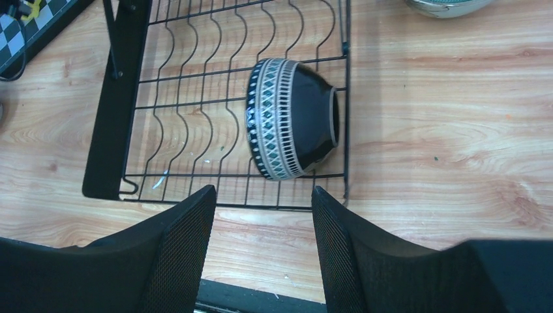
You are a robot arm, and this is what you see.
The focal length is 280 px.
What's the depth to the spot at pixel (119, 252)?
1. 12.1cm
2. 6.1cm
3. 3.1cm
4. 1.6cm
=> 2
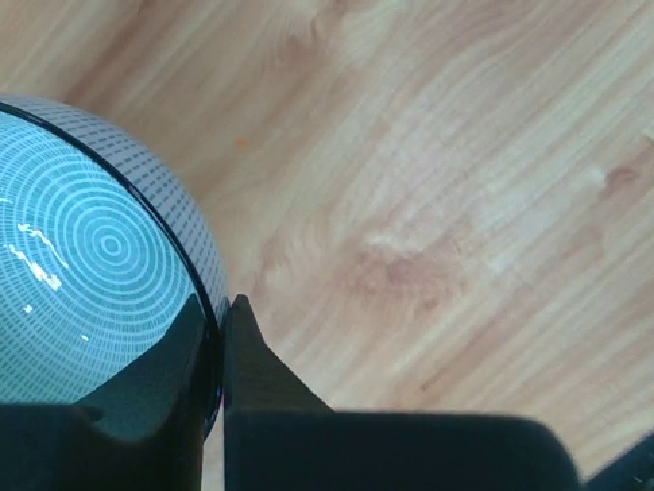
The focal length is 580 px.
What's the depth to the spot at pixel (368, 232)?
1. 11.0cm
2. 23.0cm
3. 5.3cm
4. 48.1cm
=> 2
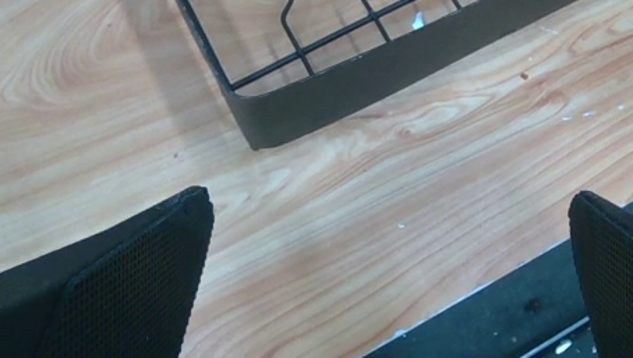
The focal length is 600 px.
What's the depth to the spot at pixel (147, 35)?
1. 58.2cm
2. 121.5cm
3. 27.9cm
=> 3
